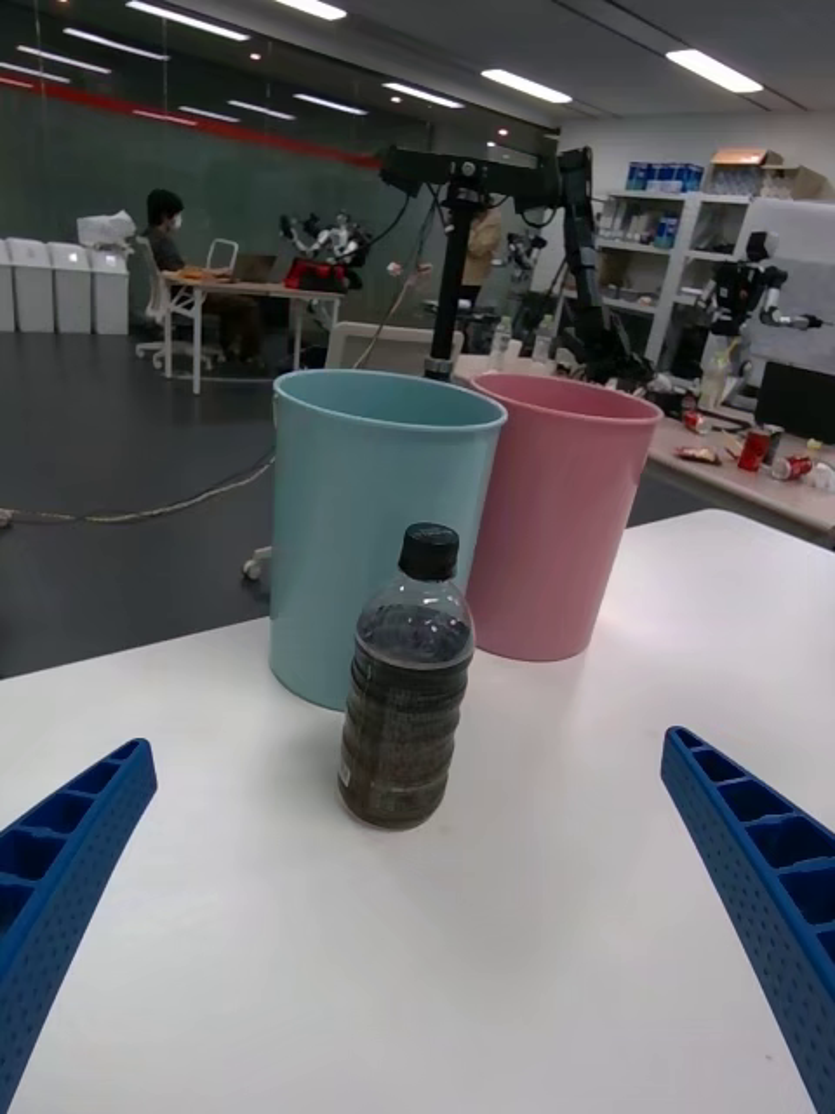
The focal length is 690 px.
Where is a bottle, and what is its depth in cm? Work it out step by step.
Location: (413, 655)
Endpoints: (351, 667), (465, 684)
Span in the image = sqrt((465 - 351)**2 + (684 - 667)**2) = 115 px
Physical span ~ 6.5 cm
Distance from the camera = focal length * physical span / span in the image = 690 * 6.5 / 115 = 39.0 cm
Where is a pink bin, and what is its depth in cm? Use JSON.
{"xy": [561, 493], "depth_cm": 53.5}
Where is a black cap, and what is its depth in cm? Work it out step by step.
Location: (425, 550)
Endpoints: (402, 549), (457, 554)
Span in the image = sqrt((457 - 402)**2 + (554 - 549)**2) = 55 px
Physical span ~ 2.9 cm
Distance from the camera = focal length * physical span / span in the image = 690 * 2.9 / 55 = 36.4 cm
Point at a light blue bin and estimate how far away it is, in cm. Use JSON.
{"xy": [348, 470], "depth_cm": 42.6}
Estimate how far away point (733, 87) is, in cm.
571.7
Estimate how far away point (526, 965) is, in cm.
33.8
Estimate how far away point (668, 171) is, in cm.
673.4
